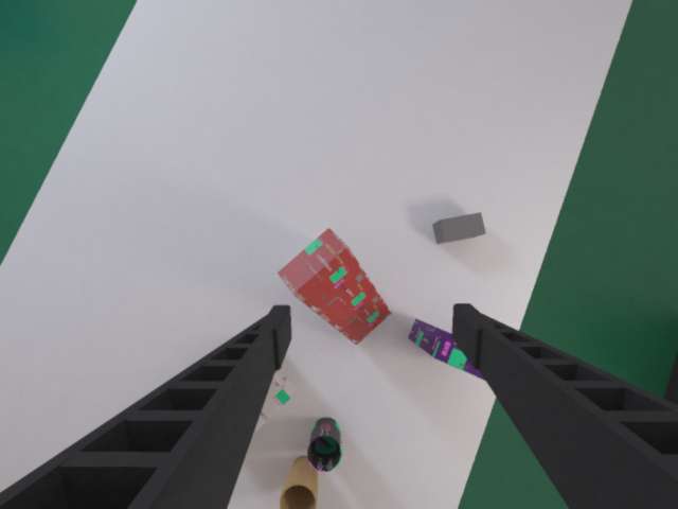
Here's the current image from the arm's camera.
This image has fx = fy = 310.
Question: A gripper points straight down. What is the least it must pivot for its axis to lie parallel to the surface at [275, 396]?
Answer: 90 deg

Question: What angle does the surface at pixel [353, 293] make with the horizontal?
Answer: 58 deg

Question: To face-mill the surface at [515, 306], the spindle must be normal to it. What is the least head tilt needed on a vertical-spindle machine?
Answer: 0 deg

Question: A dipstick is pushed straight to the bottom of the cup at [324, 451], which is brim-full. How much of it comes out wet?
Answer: 5.7 centimetres

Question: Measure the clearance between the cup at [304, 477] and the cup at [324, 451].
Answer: 1.5 centimetres

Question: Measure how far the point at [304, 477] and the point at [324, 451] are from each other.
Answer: 5.4 centimetres

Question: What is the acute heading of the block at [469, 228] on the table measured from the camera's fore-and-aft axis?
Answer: 78 deg

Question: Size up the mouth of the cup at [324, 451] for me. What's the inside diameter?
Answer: 4.3 centimetres

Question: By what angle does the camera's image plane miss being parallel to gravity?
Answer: 84 deg

